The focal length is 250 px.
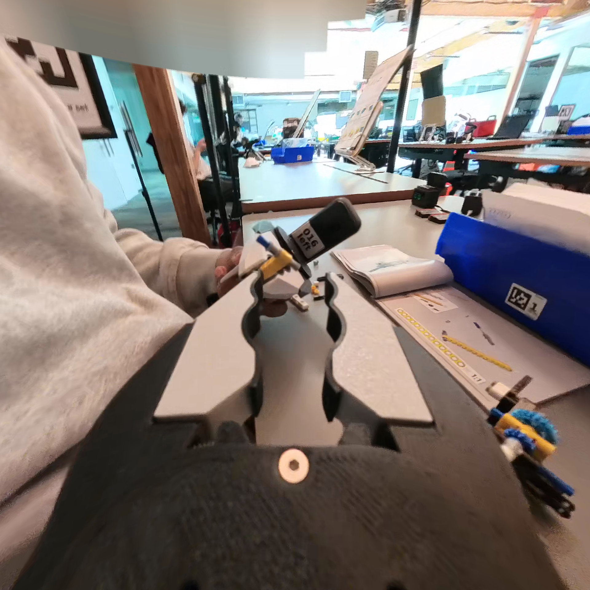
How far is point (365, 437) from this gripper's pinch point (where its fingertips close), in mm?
107

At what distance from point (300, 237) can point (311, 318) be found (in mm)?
107

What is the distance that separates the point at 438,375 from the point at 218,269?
0.241 meters

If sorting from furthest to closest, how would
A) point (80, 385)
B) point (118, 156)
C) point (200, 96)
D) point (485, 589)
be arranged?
point (118, 156) → point (200, 96) → point (80, 385) → point (485, 589)

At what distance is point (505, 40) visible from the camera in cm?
483.9

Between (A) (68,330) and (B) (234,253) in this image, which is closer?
(A) (68,330)

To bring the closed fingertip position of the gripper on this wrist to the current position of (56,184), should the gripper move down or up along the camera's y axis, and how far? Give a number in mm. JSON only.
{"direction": "up", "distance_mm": 69}

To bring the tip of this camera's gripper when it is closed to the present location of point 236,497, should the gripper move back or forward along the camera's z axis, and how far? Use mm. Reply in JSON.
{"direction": "back", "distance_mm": 107}

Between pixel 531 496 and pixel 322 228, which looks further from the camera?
pixel 322 228

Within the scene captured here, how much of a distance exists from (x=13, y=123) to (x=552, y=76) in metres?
8.118

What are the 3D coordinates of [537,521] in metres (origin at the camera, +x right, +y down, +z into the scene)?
(0.149, 0.139, 0.152)

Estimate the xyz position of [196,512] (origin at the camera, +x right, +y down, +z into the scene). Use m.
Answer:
(-0.017, 0.038, 0.044)

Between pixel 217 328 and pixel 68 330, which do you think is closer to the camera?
pixel 217 328

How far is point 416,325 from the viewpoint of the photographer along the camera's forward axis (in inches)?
11.93

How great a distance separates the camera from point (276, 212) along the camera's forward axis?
0.800 metres

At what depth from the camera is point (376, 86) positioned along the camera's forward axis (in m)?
1.160

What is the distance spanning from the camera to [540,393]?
0.218 m

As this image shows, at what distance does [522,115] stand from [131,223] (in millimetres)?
4858

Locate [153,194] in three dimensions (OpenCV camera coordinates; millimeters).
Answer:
(-2634, -1864, 4598)

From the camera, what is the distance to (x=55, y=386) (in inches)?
5.50

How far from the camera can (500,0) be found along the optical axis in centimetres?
470.5

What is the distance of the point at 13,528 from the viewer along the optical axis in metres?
0.109

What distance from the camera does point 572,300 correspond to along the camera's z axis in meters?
0.244

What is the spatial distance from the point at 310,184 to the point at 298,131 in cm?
158.1

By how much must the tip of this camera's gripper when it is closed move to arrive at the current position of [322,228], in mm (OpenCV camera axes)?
(33, -66, 148)

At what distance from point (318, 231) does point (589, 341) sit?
29.0 centimetres

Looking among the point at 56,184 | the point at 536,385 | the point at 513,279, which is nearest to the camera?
the point at 56,184
